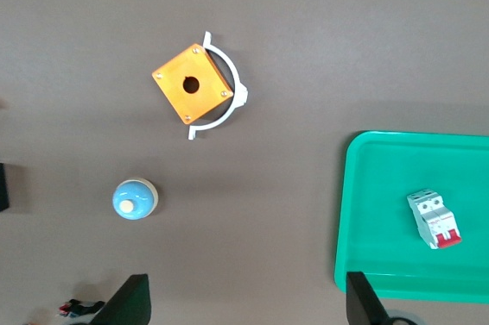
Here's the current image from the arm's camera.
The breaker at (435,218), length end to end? 8.6 centimeters
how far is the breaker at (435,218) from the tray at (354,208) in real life 11.5 centimeters
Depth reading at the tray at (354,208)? 52.2 centimeters
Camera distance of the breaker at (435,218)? 45.4 centimeters
